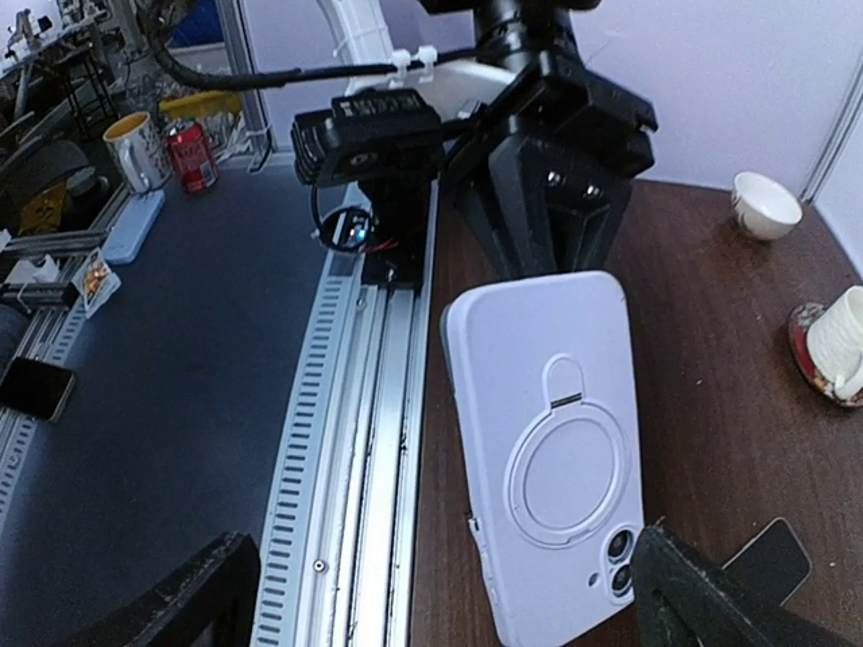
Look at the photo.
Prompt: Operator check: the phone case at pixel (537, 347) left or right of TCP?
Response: Right.

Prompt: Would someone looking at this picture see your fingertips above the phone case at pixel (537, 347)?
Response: No.

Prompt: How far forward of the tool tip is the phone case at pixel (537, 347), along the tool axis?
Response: Roughly 0.073 m.

